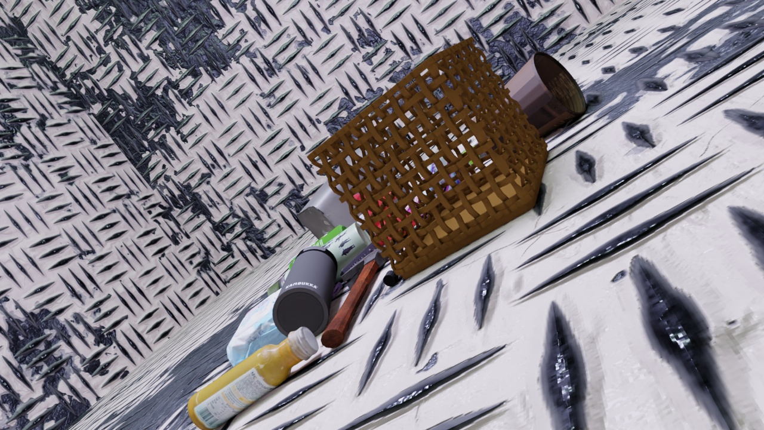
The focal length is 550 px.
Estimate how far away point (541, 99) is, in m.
0.929
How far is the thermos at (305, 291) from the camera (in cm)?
91.5
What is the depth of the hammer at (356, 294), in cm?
82.2
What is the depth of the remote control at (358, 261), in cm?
100.3
